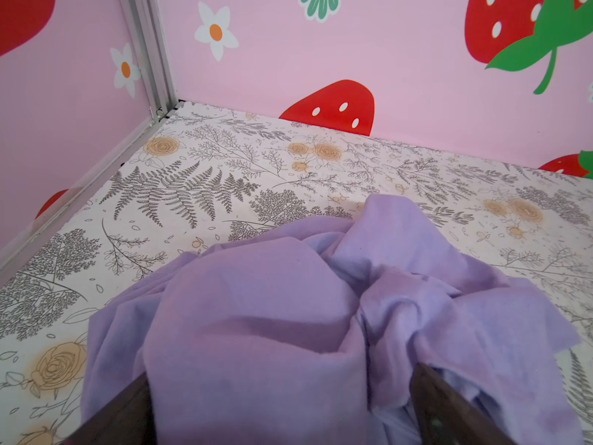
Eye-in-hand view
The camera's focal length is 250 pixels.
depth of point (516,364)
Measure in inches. The camera is 6.2 inches from point (516,364).
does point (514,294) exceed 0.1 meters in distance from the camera Yes.
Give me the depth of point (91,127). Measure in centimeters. That's 30.8 centimeters.
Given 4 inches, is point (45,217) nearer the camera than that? No.
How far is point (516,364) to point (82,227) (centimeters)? Straight line: 35.0 centimeters.
